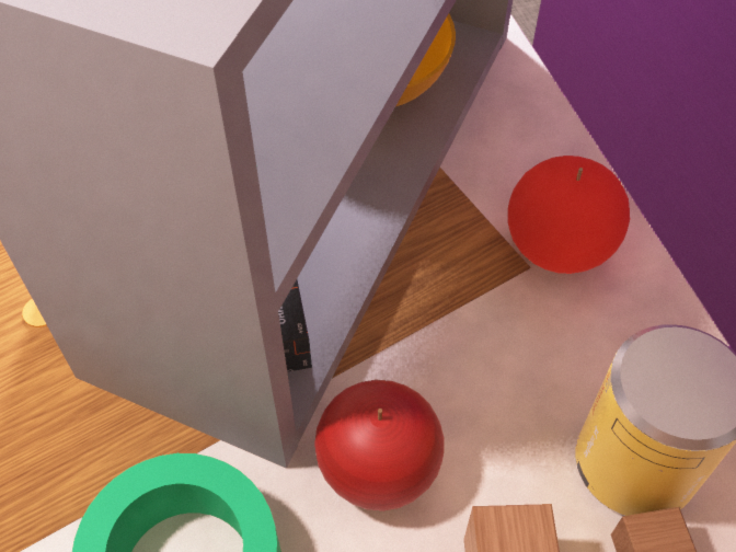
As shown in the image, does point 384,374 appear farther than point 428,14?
Yes

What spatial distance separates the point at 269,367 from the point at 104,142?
0.158 metres

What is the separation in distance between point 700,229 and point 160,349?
2.152 feet

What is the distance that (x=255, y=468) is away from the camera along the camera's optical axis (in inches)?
23.00

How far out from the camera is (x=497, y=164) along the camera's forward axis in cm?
72.4

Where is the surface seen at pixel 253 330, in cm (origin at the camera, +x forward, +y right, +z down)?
(44.6, -5.5, 2.6)

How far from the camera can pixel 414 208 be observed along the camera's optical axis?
0.685m

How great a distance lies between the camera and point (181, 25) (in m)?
0.315

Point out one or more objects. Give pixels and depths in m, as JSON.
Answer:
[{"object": "can", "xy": [664, 418], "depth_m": 0.484}]

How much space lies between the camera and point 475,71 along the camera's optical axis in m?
0.756

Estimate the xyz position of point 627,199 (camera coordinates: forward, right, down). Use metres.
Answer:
(0.632, 0.173, -0.051)

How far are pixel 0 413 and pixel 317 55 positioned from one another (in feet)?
1.023

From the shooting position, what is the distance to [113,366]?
22.43 inches

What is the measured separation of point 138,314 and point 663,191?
2.308 feet

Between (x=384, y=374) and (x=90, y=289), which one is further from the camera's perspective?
(x=384, y=374)

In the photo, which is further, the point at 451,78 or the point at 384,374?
the point at 451,78

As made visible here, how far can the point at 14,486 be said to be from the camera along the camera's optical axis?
57.6cm

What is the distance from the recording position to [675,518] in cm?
53.4
